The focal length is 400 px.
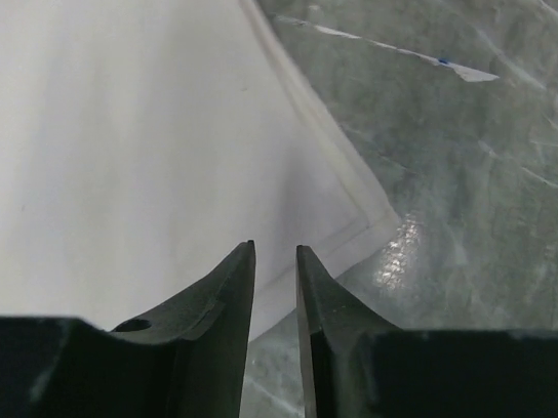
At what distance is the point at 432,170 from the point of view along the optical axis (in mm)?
188

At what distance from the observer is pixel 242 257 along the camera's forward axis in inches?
5.01

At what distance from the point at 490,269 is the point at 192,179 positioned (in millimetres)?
151

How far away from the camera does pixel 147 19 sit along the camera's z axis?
0.19 meters

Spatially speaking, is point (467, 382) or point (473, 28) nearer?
point (467, 382)

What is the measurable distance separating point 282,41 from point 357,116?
0.163 feet

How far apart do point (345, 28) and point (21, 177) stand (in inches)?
6.96

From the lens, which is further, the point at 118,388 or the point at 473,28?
the point at 473,28

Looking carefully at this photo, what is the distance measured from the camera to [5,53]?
0.658 feet

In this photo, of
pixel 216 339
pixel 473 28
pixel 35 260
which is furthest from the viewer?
pixel 35 260

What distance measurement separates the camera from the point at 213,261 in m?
0.20

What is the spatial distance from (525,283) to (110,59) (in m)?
0.23

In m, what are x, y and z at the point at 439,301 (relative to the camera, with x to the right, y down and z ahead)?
(0.079, 0.045, 0.194)

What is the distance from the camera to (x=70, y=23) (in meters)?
0.20

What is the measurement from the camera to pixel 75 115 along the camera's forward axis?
0.656 feet

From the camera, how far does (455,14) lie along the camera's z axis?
0.18 meters

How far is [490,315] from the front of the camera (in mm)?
193

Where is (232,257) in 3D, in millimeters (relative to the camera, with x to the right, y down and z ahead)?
(-15, 15, 128)

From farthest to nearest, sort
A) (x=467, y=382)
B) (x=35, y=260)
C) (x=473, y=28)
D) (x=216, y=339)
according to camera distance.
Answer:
1. (x=35, y=260)
2. (x=473, y=28)
3. (x=216, y=339)
4. (x=467, y=382)

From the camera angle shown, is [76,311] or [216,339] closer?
[216,339]

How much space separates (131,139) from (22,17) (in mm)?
80

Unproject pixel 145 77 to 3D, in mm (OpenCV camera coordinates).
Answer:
(-64, -64, 194)

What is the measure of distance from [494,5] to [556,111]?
5.6cm
